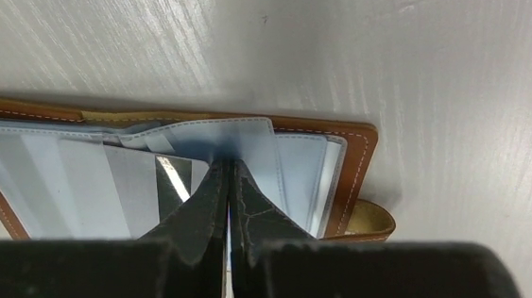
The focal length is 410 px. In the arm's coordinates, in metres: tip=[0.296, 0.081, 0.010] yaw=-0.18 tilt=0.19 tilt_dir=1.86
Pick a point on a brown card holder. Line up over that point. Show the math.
Brown card holder: at (368, 225)
Spot straight below the gripper: (230, 149)
Error right in the picture ~ 0.060 m
Error up in the picture ~ -0.039 m
Picture right, in the arm's axes = (cos(yaw), sin(yaw)) = (cos(-0.18), sin(-0.18)) = (0.984, -0.179)
Picture up, in the arm's axes = (-sin(yaw), cos(yaw)) = (0.179, 0.984)
Move = error right * picture right + error up * picture up = 0.060 * (0.984, -0.179) + (-0.039) * (0.179, 0.984) = (0.052, -0.049) m
Target = tip + move = (0.296, 0.081) + (0.052, -0.049) = (0.348, 0.032) m
Distance to move = sqrt(0.052**2 + (-0.049)**2) = 0.071 m
Lined up to begin with (within 0.02 m)? 0.071 >= 0.02, so no
